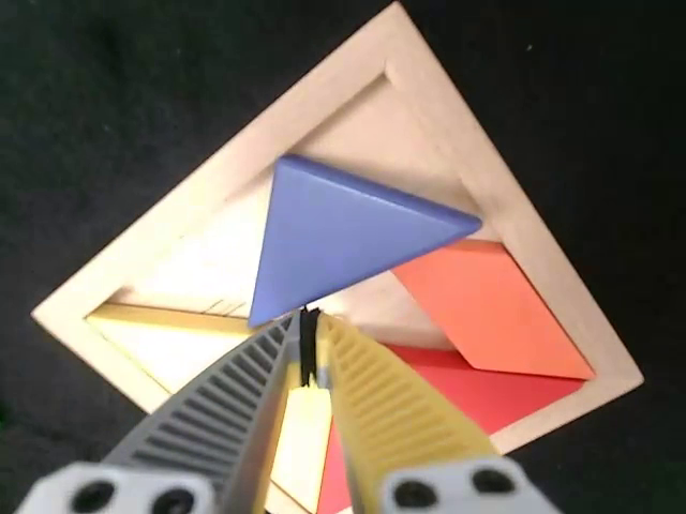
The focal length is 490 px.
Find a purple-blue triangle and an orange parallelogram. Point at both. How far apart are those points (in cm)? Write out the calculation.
Purple-blue triangle: pixel (343, 237), depth ≈ 11.2 cm
Orange parallelogram: pixel (487, 305), depth ≈ 12.6 cm
Difference across the image ≈ 4.1 cm
Depth difference = 12.6 - 11.2 = 1.4 cm
Total distance = √(difference across the image² + depth difference²) = √(4.1² + 1.4²) = 4.3 cm
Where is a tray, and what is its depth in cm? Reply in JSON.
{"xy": [504, 203], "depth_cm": 11.5}
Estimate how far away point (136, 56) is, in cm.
10.8
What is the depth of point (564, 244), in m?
0.12
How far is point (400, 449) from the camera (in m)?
0.08
